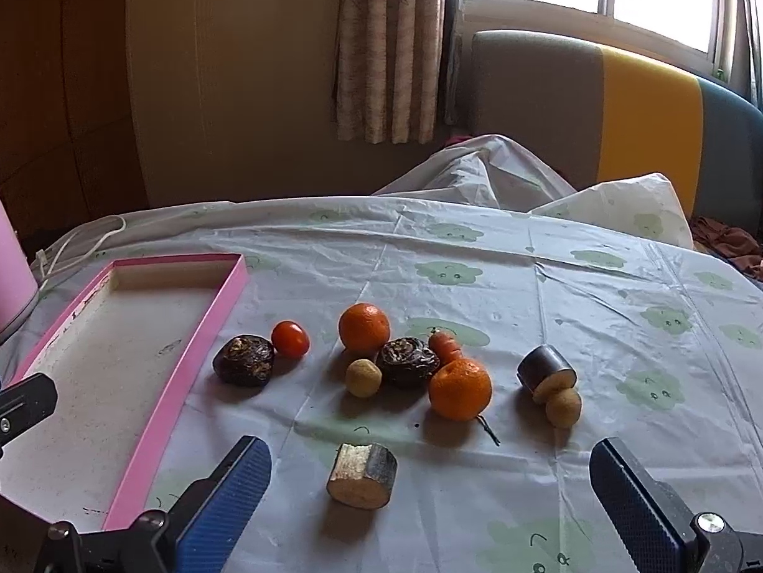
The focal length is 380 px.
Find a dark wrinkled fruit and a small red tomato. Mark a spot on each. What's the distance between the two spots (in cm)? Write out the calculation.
Dark wrinkled fruit: pixel (243, 359), depth ≈ 24.4 cm
Small red tomato: pixel (291, 339), depth ≈ 26.8 cm
Difference in the image plane ≈ 3.1 cm
Depth difference = 26.8 - 24.4 = 2.4 cm
Straight-line distance = √(difference in the image plane² + depth difference²) = √(3.1² + 2.4²) = 3.9 cm
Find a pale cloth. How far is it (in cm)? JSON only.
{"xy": [620, 390], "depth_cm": 26.7}
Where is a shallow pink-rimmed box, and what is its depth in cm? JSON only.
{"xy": [209, 340], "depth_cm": 27.5}
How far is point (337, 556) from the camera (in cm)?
16.4
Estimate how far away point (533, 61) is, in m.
0.852
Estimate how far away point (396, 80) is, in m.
0.912
